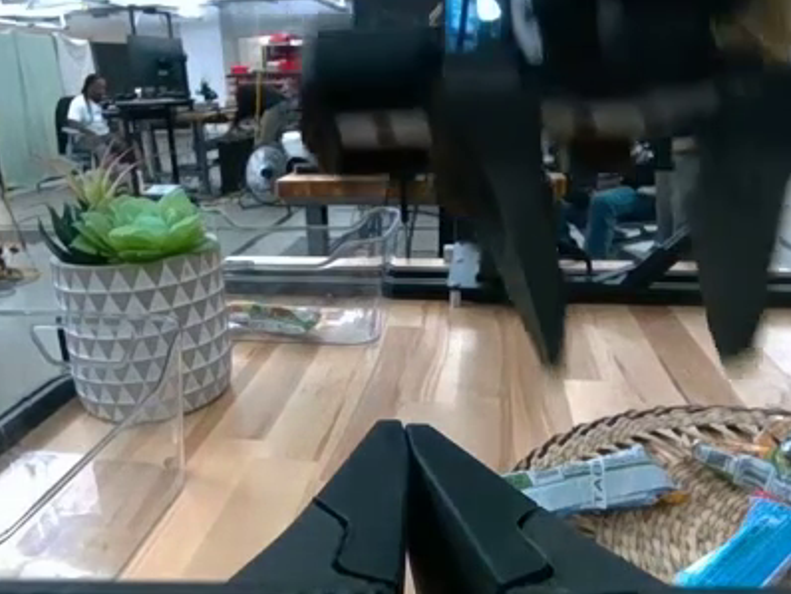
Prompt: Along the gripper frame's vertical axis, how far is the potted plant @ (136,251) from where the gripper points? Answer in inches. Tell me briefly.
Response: Shift 1.5 in down.

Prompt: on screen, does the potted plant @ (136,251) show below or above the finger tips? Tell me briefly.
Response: In the image, the potted plant @ (136,251) is above the finger tips.

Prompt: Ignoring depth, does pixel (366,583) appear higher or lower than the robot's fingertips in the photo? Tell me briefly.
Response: In the photo, pixel (366,583) appears lower than the robot's fingertips.

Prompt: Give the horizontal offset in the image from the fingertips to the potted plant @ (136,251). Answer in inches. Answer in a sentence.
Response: To be in line with the potted plant @ (136,251), the fingertips should slide 6.6 in to the left.

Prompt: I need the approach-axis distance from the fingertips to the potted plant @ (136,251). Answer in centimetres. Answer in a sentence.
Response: Only counting the approach direction, the potted plant @ (136,251) is forward of the fingertip plane by 36.2 cm.

